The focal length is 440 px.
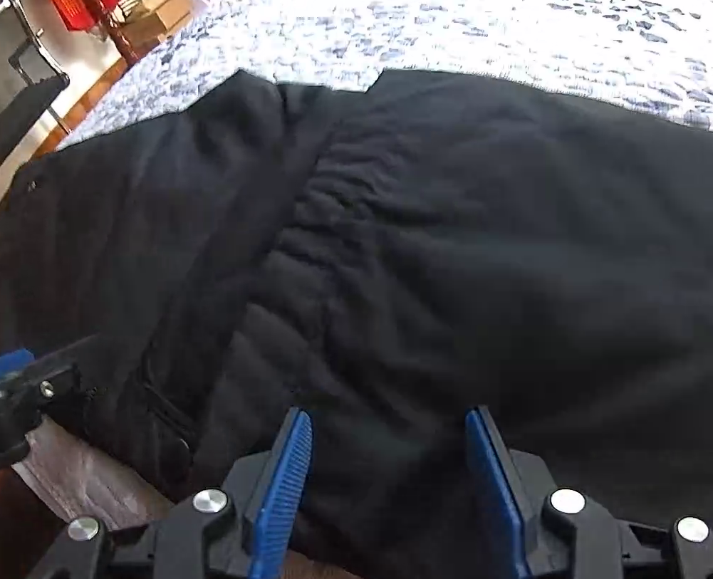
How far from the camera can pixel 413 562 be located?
12.0cm

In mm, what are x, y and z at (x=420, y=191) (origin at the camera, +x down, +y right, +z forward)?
(-40, 26, 173)

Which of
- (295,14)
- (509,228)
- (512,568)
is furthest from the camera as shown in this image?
(295,14)

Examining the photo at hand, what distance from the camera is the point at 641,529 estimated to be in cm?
6.4

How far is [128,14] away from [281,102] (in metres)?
2.256

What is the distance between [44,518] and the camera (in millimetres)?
221

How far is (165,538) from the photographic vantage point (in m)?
0.063

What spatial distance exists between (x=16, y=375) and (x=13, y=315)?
0.746ft

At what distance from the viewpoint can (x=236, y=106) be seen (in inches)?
11.11

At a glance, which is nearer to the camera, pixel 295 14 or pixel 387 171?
pixel 387 171

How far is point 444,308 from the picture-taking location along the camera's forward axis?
14.6 centimetres

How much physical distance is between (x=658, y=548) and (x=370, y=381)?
0.106 metres

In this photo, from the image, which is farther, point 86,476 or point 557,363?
point 86,476

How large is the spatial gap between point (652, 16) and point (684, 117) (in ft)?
0.681

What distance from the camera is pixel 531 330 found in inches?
5.15

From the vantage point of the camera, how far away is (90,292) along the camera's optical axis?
0.834 feet

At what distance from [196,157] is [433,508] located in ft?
0.856

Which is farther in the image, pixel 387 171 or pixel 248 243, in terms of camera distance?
pixel 248 243

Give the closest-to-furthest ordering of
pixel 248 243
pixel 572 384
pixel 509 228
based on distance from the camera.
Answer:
1. pixel 572 384
2. pixel 509 228
3. pixel 248 243

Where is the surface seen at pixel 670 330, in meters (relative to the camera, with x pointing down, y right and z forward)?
(0.012, 0.100, 0.113)

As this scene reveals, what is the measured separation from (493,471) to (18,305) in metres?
0.379

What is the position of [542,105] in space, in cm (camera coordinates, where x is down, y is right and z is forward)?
(-8.7, 8.4, 17.6)

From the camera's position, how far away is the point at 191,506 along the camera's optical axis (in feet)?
0.239
